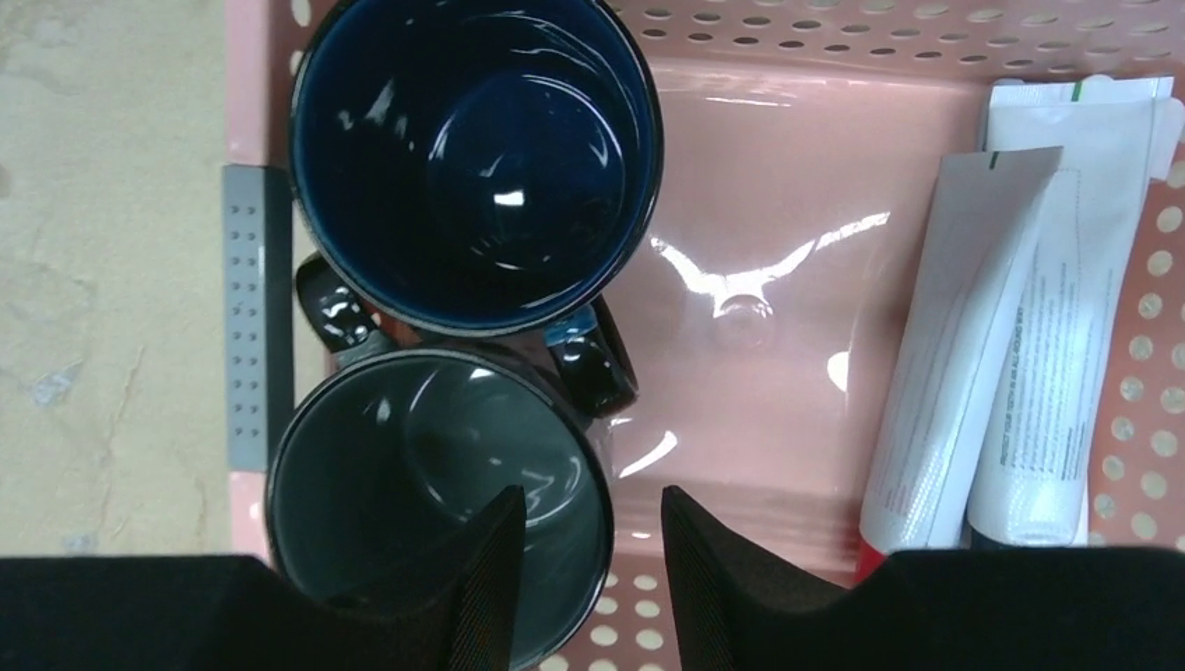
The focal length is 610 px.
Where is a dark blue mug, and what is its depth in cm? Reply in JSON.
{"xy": [475, 133], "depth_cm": 21.3}
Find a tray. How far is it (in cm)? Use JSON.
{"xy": [825, 91], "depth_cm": 21.7}
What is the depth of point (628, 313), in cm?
23.2
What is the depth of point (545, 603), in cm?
16.1
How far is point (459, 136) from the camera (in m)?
0.21
